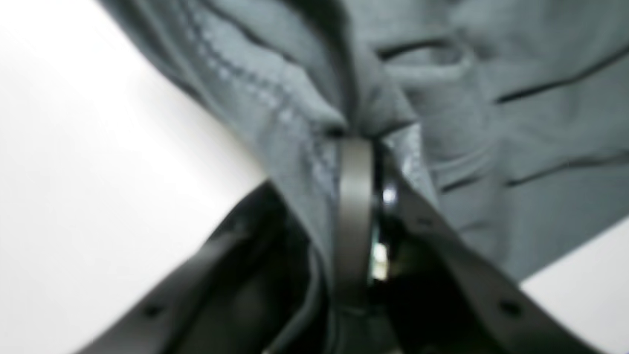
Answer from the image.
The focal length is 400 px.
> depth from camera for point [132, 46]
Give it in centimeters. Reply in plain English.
About 15.1 cm.
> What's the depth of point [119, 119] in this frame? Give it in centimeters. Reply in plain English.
Somewhere near 15.8 cm.
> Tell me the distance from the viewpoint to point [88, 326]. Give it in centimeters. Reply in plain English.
Its depth is about 18.0 cm.
